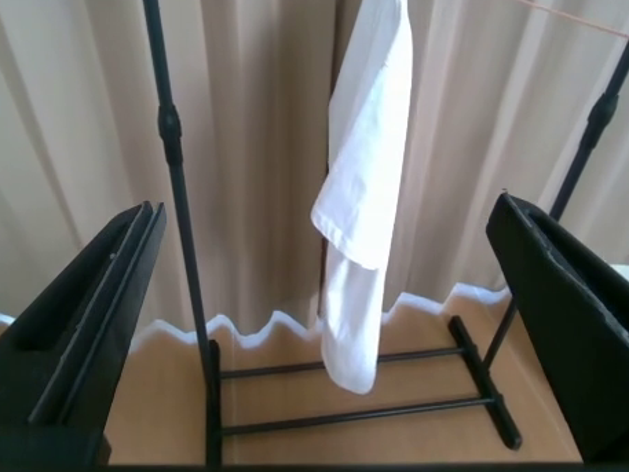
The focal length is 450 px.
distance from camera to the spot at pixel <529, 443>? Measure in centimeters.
116.7 cm from the camera.

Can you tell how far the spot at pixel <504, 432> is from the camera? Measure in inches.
That's 46.2 in.

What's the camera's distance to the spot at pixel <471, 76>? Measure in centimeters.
104.8 cm, roughly.

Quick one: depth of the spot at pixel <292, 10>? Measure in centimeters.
Roughly 87.8 cm from the viewpoint.

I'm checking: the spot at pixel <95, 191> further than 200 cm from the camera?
No.

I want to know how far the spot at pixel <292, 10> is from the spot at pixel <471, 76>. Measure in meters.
approx 0.446 m

